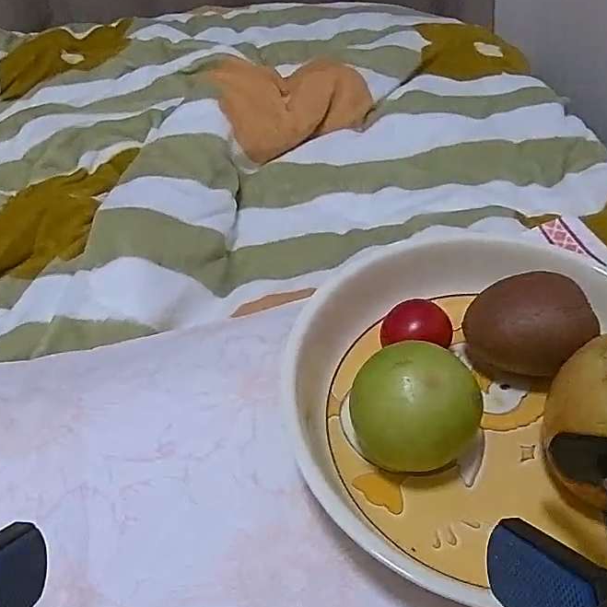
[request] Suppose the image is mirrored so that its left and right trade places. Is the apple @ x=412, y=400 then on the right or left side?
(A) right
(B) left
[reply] B
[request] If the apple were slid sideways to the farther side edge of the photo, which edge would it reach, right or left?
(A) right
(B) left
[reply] B
